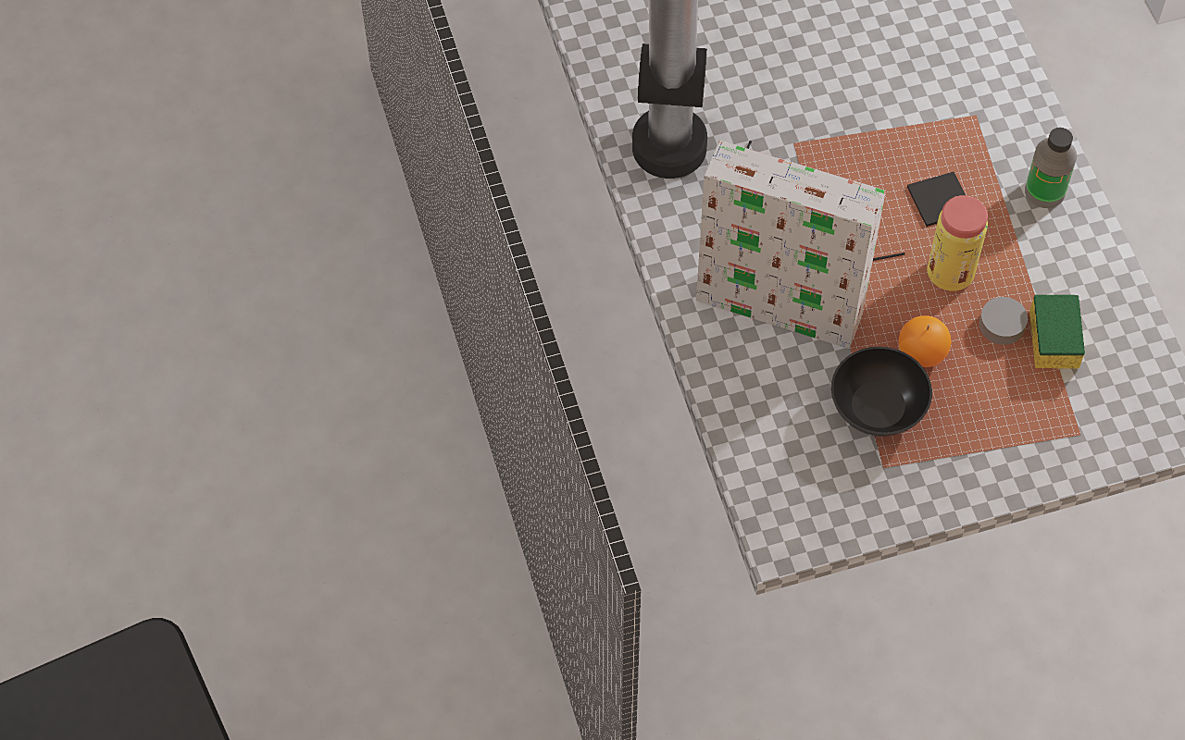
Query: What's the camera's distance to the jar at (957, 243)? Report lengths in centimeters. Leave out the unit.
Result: 285
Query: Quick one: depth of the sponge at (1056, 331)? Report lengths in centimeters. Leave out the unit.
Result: 287
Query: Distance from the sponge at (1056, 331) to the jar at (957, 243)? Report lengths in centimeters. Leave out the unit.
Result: 17
